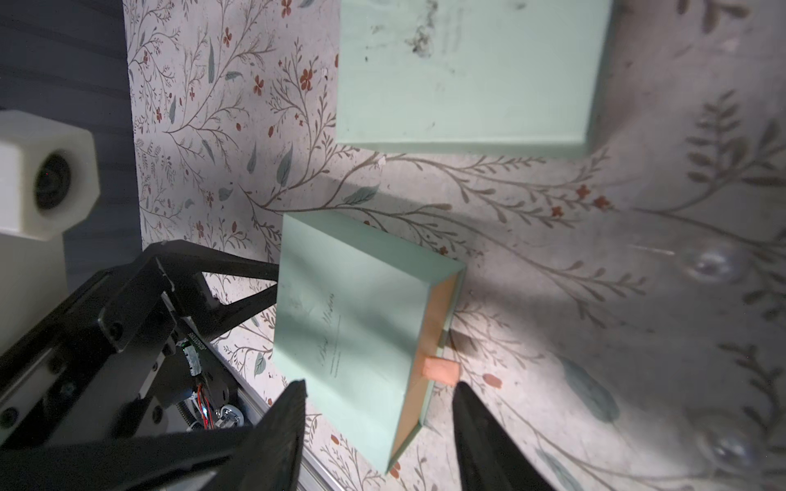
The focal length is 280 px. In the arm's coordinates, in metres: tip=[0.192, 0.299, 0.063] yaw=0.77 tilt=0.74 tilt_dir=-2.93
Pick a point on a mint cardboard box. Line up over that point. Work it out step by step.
Mint cardboard box: pixel (462, 75)
Going straight down, the gripper lands at: (406, 377)
Error right in the image ≈ 0.020 m
Error up in the image ≈ 0.099 m
Image right, in the arm's axes = (cos(yaw), sin(yaw)) = (cos(0.77), sin(0.77)) = (0.718, 0.696)
Image up, in the arm's axes = (-sin(yaw), cos(yaw)) = (-0.696, 0.718)
Move = error right × image right + error up × image up = 0.020 × (0.718, 0.696) + 0.099 × (-0.696, 0.718) = (-0.055, 0.085) m
New position = tip + move = (0.192, 0.299) + (-0.055, 0.085) = (0.137, 0.384) m
Length of the move = √((-0.055)² + 0.085²) = 0.101 m
Lined up to begin with (within 0.02 m)? 0.101 ≥ 0.02, so no
